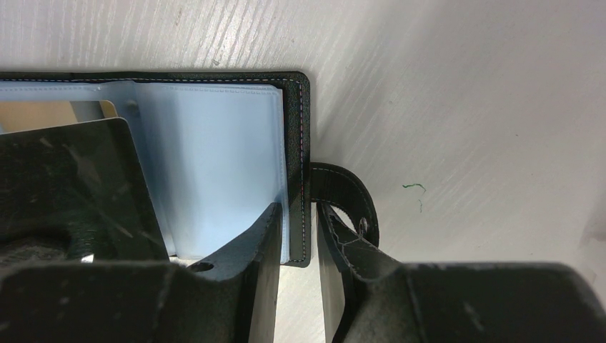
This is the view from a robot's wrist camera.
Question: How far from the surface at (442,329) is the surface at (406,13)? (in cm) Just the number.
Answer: 11.1

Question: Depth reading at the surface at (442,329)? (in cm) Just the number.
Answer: 3.0

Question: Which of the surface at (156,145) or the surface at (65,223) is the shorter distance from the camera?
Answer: surface at (65,223)

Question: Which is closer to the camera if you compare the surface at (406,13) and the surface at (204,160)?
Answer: surface at (406,13)

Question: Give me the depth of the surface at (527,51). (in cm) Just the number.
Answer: 11.2

